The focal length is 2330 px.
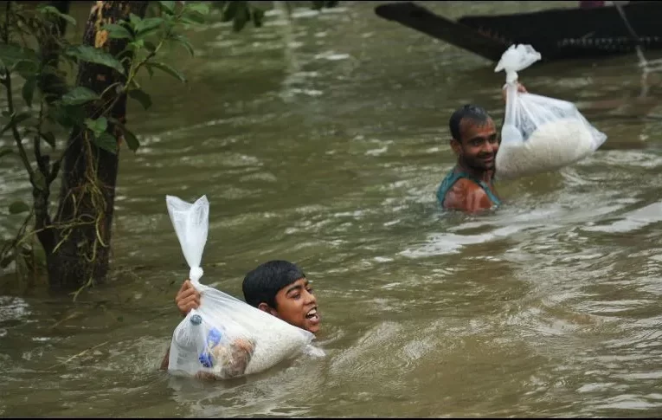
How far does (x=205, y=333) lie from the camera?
330 inches

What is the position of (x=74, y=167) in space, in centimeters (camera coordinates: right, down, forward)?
(-125, -21, 1140)

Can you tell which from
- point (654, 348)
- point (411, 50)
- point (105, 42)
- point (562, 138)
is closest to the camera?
point (654, 348)

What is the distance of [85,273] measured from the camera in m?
11.7

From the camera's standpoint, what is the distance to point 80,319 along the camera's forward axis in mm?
10898

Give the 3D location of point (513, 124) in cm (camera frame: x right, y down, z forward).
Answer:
(104, -49, 1327)

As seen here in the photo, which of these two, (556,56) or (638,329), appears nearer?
(638,329)

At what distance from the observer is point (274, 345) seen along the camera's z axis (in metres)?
8.58

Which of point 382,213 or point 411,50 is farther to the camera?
point 411,50

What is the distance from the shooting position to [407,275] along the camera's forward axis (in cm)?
1127

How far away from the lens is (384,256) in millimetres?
12008

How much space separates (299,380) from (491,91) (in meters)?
11.5

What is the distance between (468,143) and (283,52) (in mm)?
13148

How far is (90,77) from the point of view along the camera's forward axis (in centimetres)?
1130

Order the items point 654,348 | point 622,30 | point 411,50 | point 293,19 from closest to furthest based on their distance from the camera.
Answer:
point 654,348 → point 622,30 → point 411,50 → point 293,19

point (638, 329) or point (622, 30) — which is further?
point (622, 30)

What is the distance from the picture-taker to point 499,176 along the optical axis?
13.5 metres

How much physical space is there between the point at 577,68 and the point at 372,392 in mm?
13148

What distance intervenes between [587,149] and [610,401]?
611cm

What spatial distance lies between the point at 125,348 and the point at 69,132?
1.83m

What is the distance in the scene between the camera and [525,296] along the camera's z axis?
10109 millimetres

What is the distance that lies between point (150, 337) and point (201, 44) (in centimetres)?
1869

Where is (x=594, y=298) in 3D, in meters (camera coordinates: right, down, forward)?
(1.11, 0.37, 9.84)
